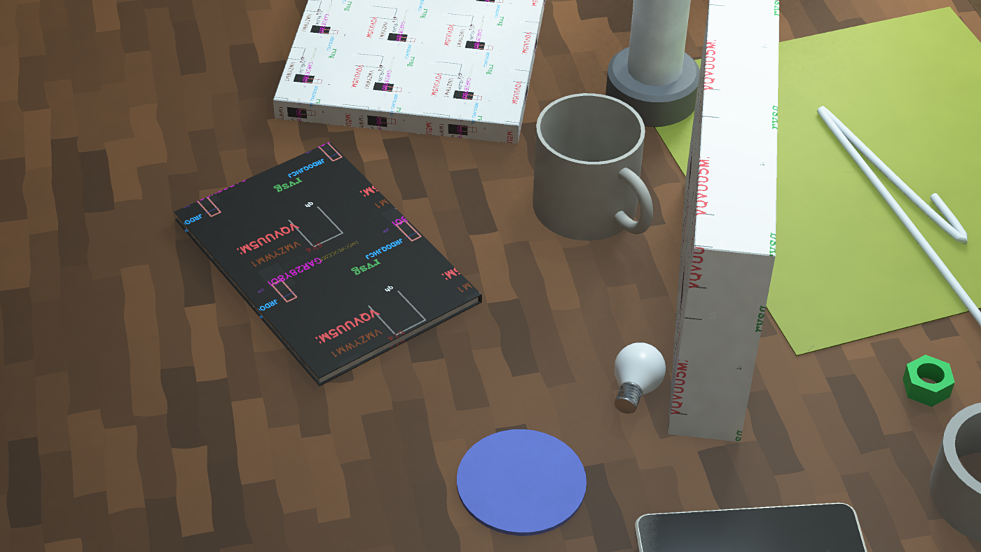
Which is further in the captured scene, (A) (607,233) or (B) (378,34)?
(B) (378,34)

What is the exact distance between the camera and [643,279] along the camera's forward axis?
139.2cm

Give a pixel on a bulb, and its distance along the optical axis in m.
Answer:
[637, 374], 1.282 m

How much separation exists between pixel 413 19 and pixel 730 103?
430mm

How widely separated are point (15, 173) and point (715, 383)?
0.620 metres

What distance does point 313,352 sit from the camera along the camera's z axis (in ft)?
4.330

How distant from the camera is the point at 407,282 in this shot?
4.502 ft

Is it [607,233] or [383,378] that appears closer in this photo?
[383,378]

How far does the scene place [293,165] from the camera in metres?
1.465

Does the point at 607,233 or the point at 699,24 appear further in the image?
the point at 699,24

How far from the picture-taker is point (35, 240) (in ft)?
4.628

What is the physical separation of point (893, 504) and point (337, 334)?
42.7cm

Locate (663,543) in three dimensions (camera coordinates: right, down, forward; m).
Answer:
(0.118, 0.183, 1.204)

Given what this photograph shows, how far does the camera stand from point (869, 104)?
1545 millimetres

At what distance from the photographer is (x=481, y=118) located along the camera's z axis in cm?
149.2

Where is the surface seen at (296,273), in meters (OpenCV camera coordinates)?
(-0.152, -0.002, 1.377)

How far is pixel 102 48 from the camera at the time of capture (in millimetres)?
1583

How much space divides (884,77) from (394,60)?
0.438 meters
